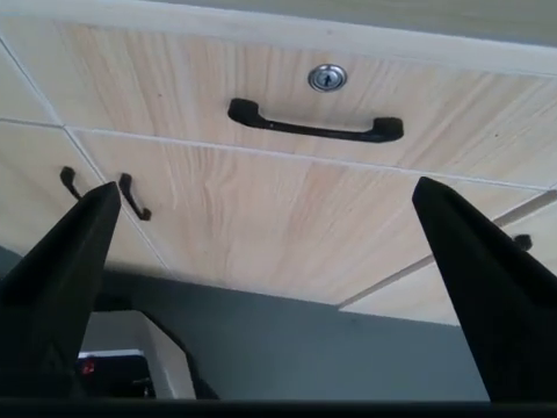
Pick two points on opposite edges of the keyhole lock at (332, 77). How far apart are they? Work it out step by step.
Physical span ≈ 2.4 cm
Edge pixels: (309, 77), (346, 77)
Apparent span = 346 - 309 = 37 px
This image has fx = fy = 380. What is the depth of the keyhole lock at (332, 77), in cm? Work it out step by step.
Depth = focal length · physical span / apparent span = 380 · 2.4 / 37 = 24.6 cm
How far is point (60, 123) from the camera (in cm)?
33.4
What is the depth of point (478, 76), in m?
0.229
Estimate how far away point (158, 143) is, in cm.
34.5
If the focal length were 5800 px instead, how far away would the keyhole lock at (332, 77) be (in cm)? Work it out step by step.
Depth = focal length · physical span / apparent span = 5800 · 2.4 / 37 = 376.2 cm
